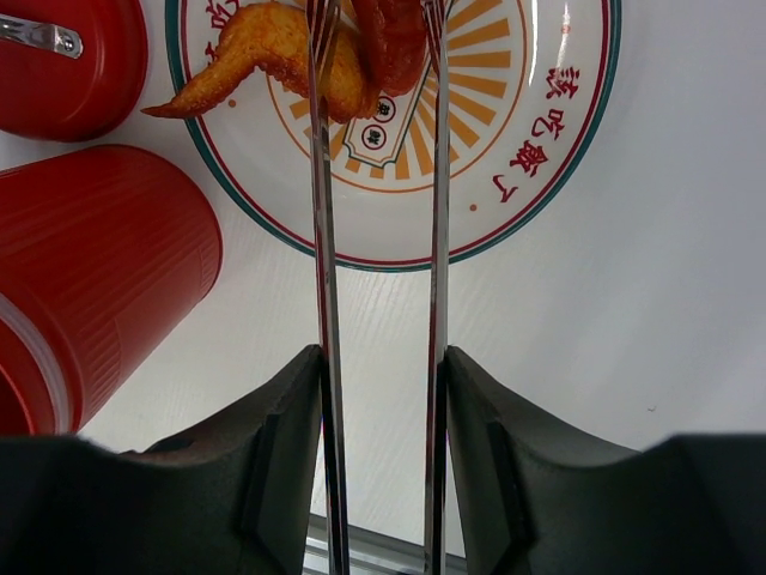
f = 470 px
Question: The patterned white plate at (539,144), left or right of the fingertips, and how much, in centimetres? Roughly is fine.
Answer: Right by 8 centimetres

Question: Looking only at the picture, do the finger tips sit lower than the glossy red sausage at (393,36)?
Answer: Yes

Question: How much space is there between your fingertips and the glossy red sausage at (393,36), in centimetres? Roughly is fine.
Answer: Around 14 centimetres

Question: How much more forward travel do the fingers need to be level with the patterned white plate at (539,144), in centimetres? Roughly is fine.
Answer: Around 12 centimetres

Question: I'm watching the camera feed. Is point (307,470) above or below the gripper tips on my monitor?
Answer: Below

